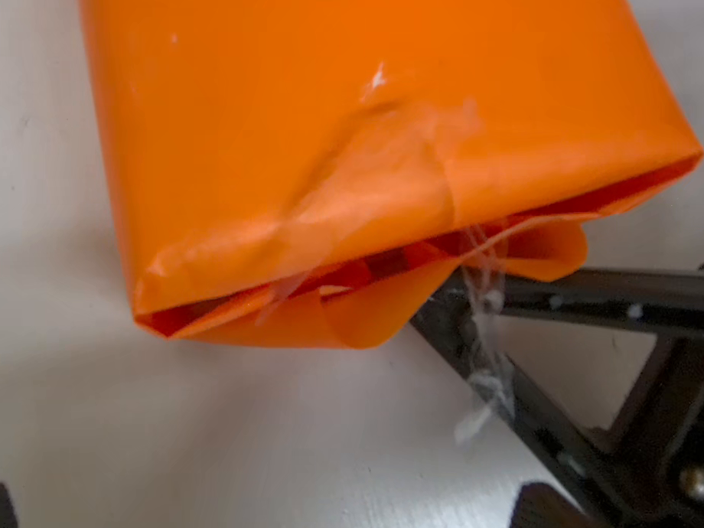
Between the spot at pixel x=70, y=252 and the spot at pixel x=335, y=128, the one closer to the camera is the spot at pixel x=335, y=128.
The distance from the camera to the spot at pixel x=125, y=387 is fifteen centimetres.
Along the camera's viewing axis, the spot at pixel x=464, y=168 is twelve centimetres out.
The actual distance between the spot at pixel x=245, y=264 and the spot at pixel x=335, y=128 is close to three centimetres.
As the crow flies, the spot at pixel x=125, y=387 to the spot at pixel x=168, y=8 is eleven centimetres.
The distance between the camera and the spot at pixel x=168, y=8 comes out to ten centimetres.
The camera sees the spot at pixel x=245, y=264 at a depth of ten centimetres.
